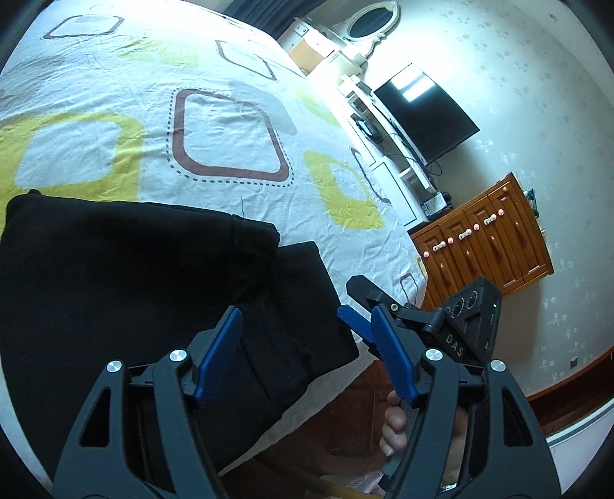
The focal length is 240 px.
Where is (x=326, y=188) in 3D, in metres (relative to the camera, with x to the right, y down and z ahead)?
(0.039, -0.114, 0.447)

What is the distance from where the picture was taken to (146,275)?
150mm

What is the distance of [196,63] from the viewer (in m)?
0.364

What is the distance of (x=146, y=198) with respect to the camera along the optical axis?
0.192 m

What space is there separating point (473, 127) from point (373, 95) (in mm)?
894

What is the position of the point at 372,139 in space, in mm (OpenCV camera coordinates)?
(483, -792, 1551)

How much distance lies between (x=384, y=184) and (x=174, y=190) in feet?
4.692

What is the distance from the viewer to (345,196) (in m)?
0.484

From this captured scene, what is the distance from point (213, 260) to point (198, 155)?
164 mm

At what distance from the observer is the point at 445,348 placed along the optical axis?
0.394ft

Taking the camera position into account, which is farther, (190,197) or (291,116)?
(291,116)

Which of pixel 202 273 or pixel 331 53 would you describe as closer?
pixel 202 273

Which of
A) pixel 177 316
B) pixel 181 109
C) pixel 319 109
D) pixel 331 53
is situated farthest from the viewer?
pixel 331 53

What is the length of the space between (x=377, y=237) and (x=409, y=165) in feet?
3.910

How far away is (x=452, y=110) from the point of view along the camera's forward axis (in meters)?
1.195

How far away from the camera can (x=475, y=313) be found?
0.534 feet

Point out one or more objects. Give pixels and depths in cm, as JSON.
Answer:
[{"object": "black pants", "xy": [127, 276], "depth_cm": 13.8}, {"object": "TV", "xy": [426, 115], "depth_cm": 133.5}, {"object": "wooden cabinet", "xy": [487, 238], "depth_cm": 104.6}, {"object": "patterned bed sheet", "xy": [226, 138], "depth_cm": 32.0}]

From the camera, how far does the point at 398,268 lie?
1.654ft
